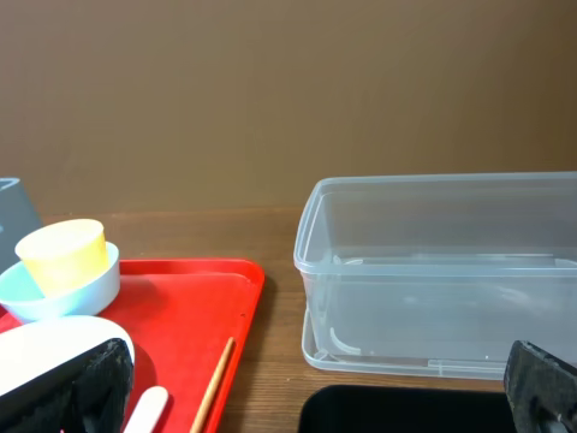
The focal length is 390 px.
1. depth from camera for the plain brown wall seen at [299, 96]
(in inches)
Maybe 22.0 inches.
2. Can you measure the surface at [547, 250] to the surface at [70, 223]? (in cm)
About 52.2 centimetres, straight-line.
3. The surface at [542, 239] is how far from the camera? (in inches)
Roughly 16.1 inches from the viewpoint.
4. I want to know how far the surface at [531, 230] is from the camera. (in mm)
407 millimetres, roughly.
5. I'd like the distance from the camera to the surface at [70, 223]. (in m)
Estimated at 0.432 metres.
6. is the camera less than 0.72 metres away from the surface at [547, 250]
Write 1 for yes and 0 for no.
1
